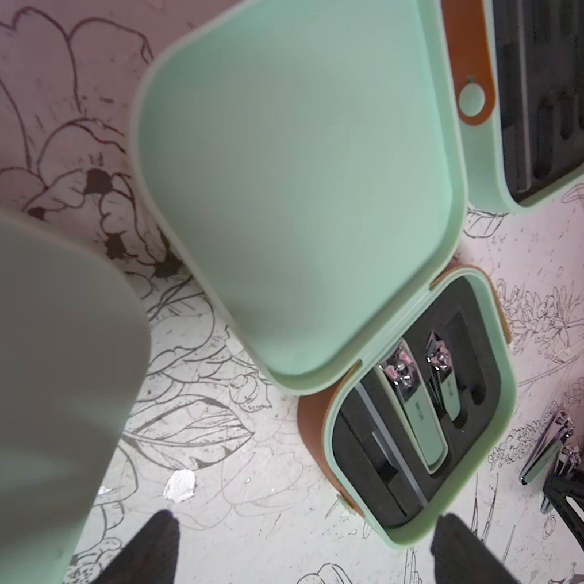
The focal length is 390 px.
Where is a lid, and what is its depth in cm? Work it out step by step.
Position in the image: (299, 168)
Edge pixels: (236, 7), (418, 302)
Apparent size = sqrt((418 - 236)^2 + (302 - 7)^2) = 347 px
True size: about 10.7 cm
Depth = focal length * true size / apparent size = 390 * 10.7 / 347 = 12.0 cm
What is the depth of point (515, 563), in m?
0.299
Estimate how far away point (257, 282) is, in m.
0.115
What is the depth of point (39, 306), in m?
0.084
